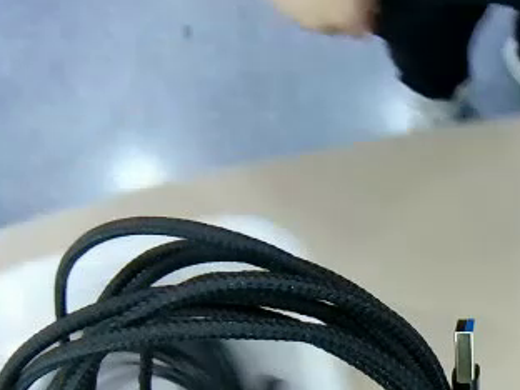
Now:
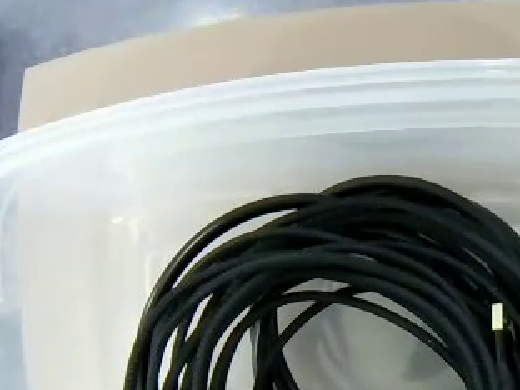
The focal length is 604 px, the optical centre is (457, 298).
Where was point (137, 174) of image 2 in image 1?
[6, 321]
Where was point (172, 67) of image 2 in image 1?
[27, 248]
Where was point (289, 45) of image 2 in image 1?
[89, 226]
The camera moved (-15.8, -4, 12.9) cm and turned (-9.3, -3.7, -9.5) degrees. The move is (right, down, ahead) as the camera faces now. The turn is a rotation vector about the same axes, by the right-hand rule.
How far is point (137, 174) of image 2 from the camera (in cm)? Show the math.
In image 1: (6, 321)
Lens distortion: too large to triangulate
Estimated depth ≈ 24.5 cm
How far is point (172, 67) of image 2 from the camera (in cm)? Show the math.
In image 1: (27, 248)
Lens distortion: too large to triangulate
Estimated depth ≈ 28.8 cm
